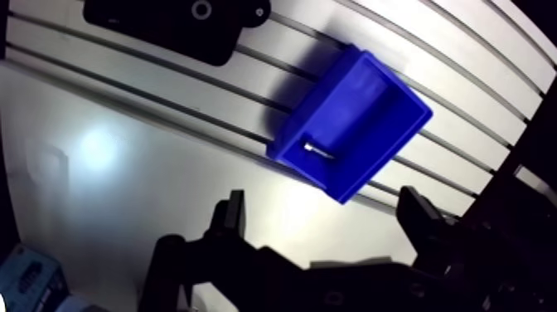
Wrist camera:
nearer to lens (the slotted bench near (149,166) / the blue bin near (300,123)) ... blue bin
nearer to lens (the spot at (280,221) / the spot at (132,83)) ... spot at (132,83)
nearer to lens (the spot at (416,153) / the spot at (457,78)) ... spot at (457,78)
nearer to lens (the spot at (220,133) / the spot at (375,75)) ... spot at (375,75)
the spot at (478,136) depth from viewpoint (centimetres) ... 37.9
